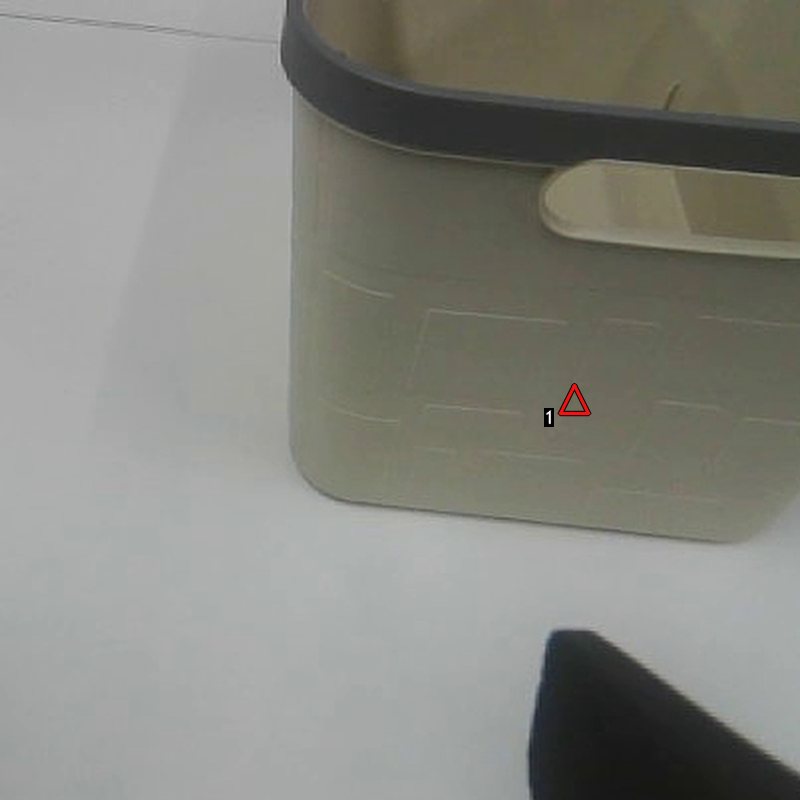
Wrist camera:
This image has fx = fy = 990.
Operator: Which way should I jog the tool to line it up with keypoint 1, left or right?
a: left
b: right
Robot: b: right
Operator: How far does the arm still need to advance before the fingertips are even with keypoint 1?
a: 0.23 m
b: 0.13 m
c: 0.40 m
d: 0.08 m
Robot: a: 0.23 m
